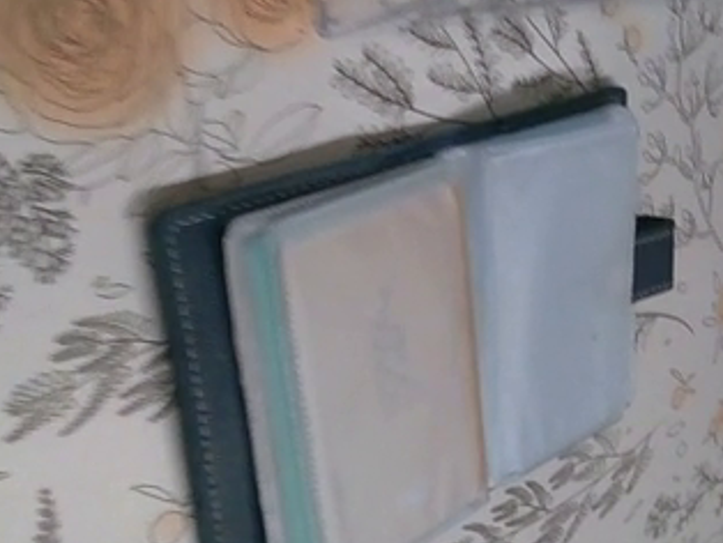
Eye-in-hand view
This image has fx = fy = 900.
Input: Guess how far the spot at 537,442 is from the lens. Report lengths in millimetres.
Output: 252
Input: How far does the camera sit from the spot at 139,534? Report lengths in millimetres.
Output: 184
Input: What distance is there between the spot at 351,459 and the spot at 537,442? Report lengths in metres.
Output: 0.07
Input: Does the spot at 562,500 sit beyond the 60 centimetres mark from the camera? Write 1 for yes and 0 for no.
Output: 0
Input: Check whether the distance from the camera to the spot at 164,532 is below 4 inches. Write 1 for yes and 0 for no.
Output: 0
